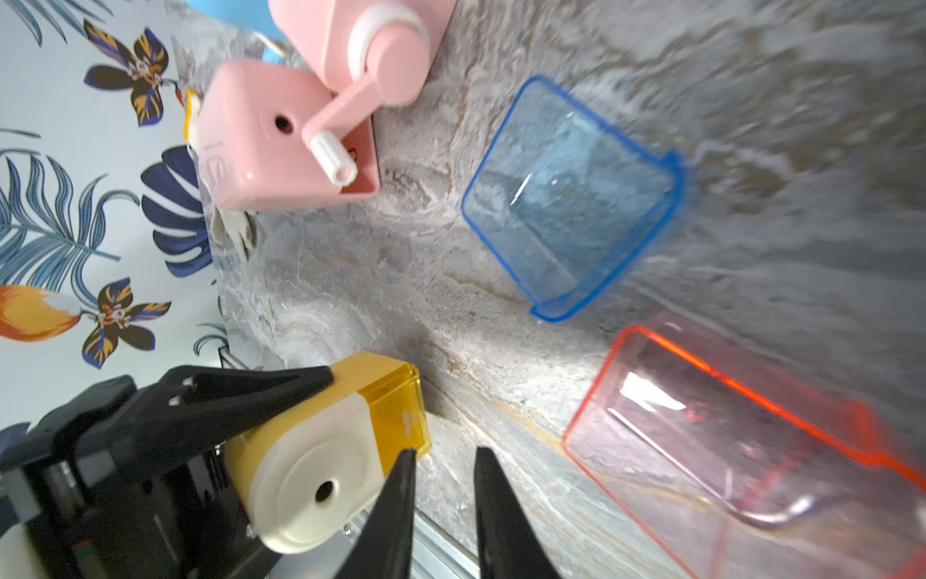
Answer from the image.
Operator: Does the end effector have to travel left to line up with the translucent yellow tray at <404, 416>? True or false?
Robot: True.
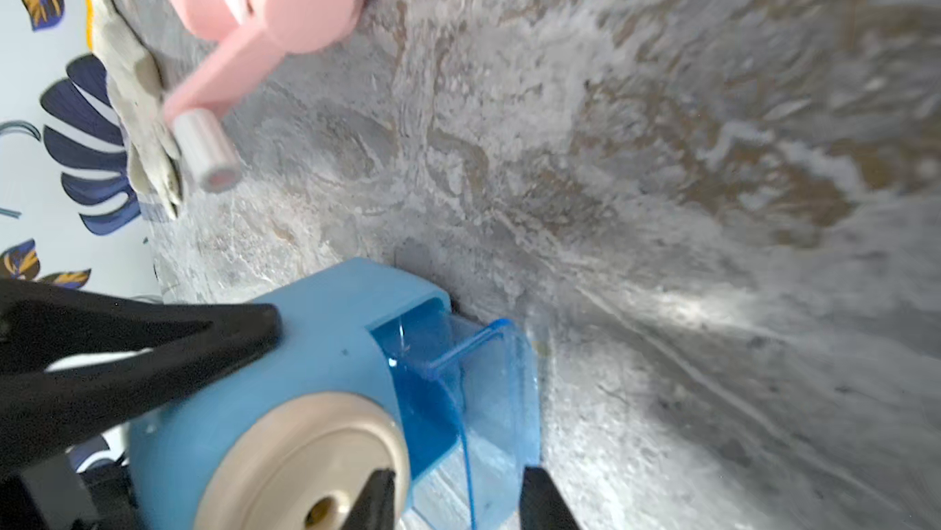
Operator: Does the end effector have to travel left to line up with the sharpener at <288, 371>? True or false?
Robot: True.
